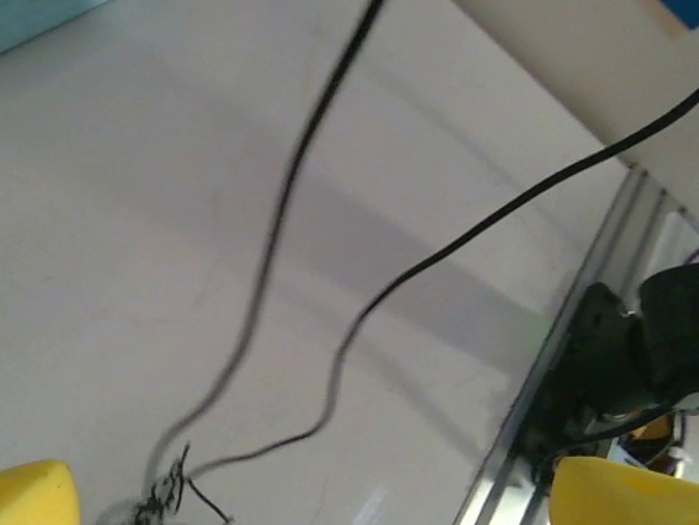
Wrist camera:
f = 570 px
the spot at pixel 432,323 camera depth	44cm
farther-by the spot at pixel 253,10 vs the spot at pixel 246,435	16cm
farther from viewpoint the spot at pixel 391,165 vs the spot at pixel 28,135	The spot at pixel 391,165
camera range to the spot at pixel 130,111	39cm
